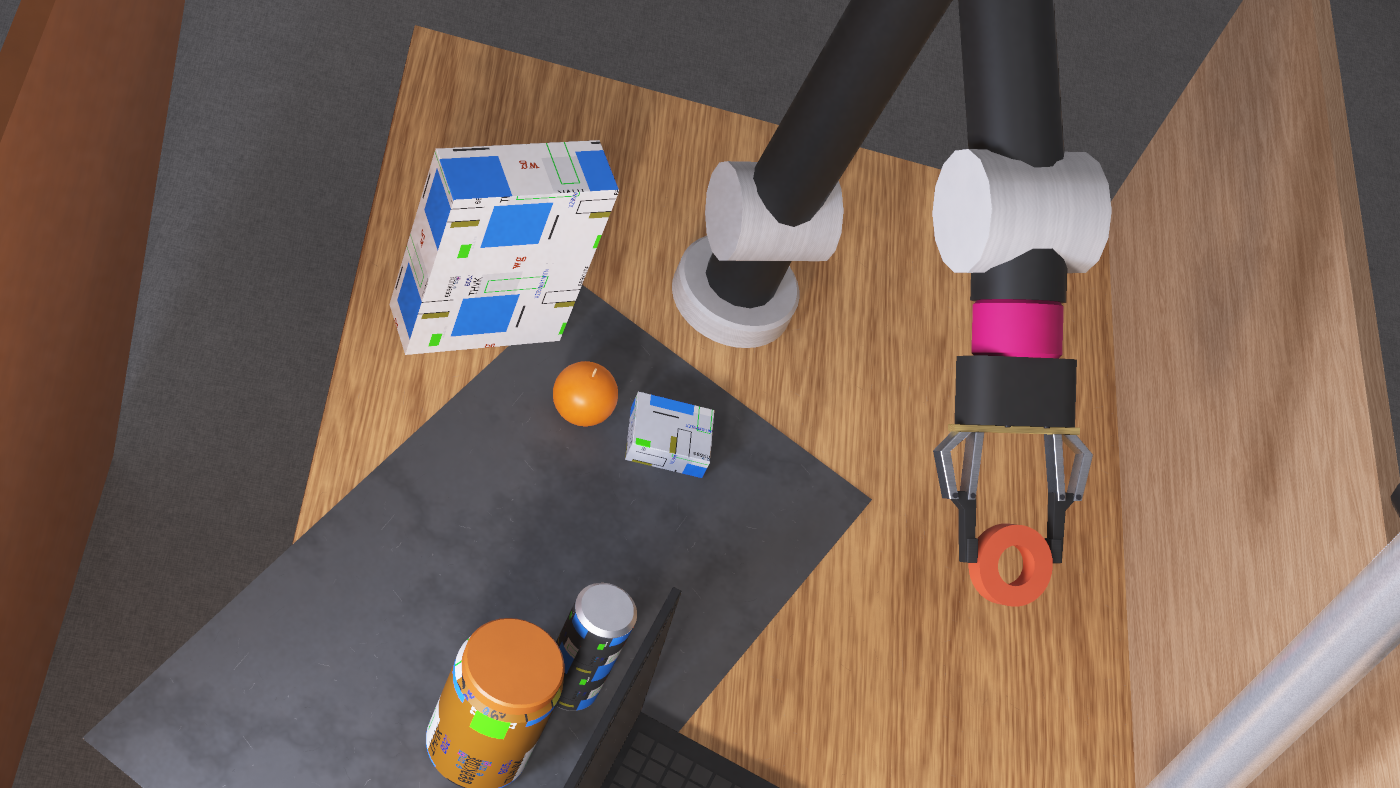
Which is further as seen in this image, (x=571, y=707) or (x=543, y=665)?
(x=571, y=707)

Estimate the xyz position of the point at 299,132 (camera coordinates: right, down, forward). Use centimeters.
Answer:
(-62.6, -40.8, 350.5)

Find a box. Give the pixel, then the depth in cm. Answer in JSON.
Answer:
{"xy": [501, 244], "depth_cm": 202.7}

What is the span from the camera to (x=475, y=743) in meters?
1.81

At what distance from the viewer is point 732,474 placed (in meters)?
2.15

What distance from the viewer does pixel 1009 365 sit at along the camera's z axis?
1.72 metres

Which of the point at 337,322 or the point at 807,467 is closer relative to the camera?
the point at 807,467

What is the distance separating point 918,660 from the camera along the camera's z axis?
208.8 cm

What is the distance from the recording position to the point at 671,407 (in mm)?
2144

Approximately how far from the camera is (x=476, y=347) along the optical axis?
215.1 centimetres

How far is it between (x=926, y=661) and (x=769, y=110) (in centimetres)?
190.7

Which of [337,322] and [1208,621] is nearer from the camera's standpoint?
[1208,621]

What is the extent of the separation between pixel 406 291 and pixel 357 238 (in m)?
1.34

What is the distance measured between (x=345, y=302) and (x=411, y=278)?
4.189 feet

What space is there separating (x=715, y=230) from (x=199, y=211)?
4.602 ft

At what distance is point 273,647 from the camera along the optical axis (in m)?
1.90

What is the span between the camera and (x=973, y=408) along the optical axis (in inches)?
67.96

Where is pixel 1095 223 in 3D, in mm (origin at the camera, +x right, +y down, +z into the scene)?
(305, -131, 1729)
